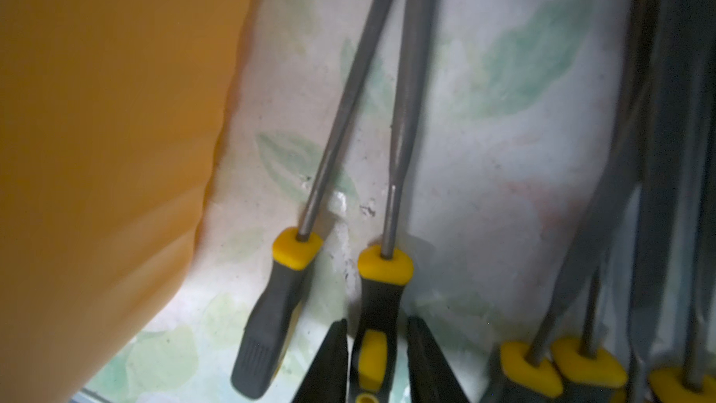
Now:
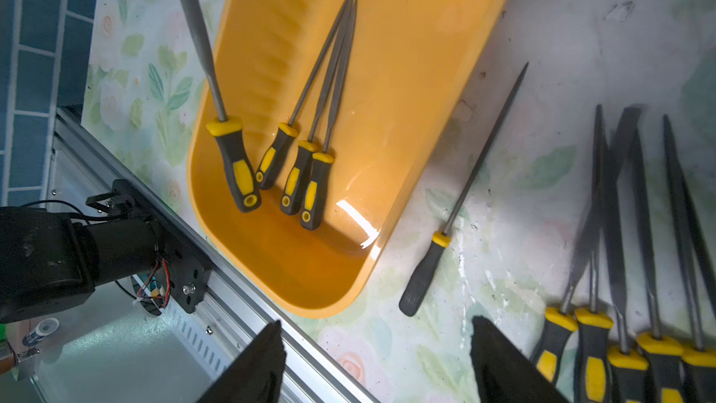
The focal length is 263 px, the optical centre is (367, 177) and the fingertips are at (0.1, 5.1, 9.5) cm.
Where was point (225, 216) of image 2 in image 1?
out of view
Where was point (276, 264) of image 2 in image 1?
out of view
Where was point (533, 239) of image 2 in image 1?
[483, 226]
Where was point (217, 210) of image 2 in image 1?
out of view
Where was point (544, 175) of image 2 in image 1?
[513, 81]
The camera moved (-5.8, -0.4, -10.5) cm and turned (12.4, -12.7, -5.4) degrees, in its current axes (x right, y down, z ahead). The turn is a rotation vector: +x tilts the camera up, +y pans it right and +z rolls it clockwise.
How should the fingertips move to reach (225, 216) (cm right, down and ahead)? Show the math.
In image 1: out of view, so can't triangulate
Estimated depth ≈ 20.6 cm
Right of the camera ≈ -11.2 cm
Down from the camera ≈ 2.9 cm
Offset = (right, down, depth) - fingertips = (-11.2, 2.9, 20.6) - (0.1, 5.1, 9.5) = (-11.3, -2.2, 11.1) cm
Between the fingers? no
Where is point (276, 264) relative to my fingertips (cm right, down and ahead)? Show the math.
In image 1: out of view, so can't triangulate
Estimated depth ≈ 19.2 cm
Right of the camera ≈ -6.7 cm
Down from the camera ≈ 5.9 cm
Offset = (right, down, depth) - fingertips = (-6.7, 5.9, 19.2) - (0.1, 5.1, 9.5) = (-6.8, 0.8, 9.7) cm
Between the fingers? no
